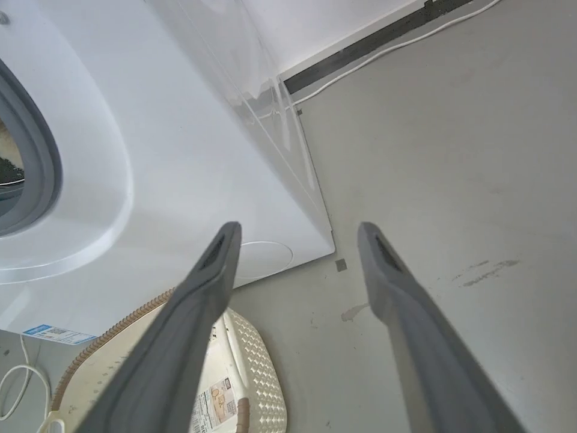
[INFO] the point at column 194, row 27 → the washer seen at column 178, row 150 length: 10 cm
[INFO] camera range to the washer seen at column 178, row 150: 27 cm
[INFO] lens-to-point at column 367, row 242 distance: 10 cm
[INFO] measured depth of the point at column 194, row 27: 24 cm
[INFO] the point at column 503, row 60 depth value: 56 cm
